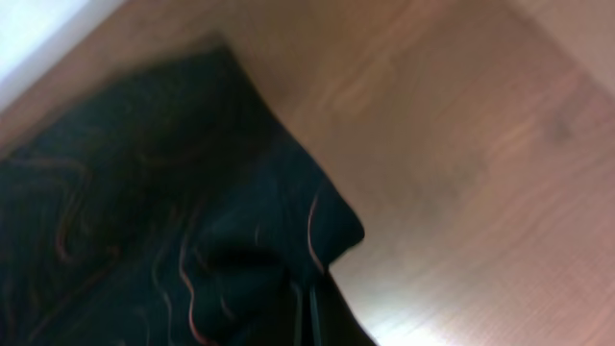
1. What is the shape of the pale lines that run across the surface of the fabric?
Wavy and curved
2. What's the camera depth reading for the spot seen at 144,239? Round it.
~41 centimetres
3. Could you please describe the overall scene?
The image is a blurry close view of a dark, bluish cloth with thin, pale, curving lines. The cloth occupies the left and lower part of the view, against a brown surface that resembles wood. Light reflects off the brown surface near the bottom, and a pale area appears in the upper left corner.
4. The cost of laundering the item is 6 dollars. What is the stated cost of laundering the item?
6 dollars
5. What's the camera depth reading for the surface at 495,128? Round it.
~40 centimetres
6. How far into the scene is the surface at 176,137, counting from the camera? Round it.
~41 centimetres
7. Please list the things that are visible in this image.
A dark piece of fabric with pale wavy lines and a brown, wood-like surface are visible, along with a pale area in the upper left corner.
